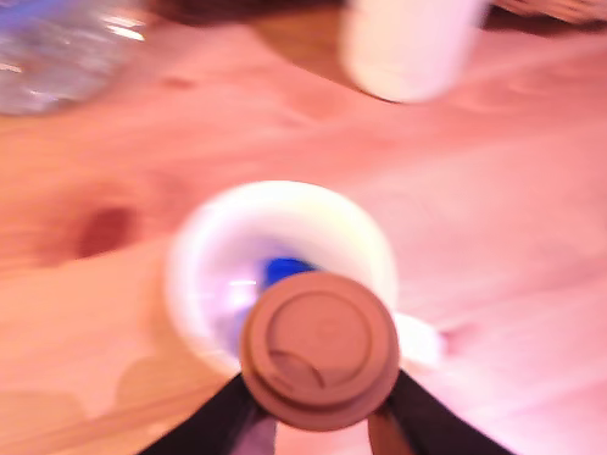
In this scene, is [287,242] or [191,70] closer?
[287,242]

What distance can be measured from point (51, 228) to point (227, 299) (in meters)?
0.113

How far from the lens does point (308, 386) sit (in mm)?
91

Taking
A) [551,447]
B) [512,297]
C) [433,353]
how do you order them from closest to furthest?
[433,353] → [551,447] → [512,297]

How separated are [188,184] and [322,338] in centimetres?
24.4

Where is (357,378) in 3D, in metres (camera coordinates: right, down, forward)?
(0.009, 0.025, 0.090)

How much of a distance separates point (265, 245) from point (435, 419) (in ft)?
0.623

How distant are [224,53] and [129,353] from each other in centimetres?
19.7

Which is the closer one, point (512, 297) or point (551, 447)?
point (551, 447)

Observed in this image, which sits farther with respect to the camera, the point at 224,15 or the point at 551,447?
the point at 224,15

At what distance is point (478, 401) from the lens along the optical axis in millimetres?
279

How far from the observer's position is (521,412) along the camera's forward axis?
278 millimetres

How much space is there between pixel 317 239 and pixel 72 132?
0.174 metres

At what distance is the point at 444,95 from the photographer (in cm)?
35.0

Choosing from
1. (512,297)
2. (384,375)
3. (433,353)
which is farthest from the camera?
(512,297)

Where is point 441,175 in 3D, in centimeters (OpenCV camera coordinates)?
(8.1, -3.1, 32.9)

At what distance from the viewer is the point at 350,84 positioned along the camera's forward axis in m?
0.353

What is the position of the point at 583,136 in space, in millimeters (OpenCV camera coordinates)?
(168, -55, 341)

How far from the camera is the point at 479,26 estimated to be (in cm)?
37.2

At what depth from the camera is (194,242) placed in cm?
22.5

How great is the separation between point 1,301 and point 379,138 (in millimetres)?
232

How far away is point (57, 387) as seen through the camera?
0.911 feet

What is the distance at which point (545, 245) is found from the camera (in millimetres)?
313
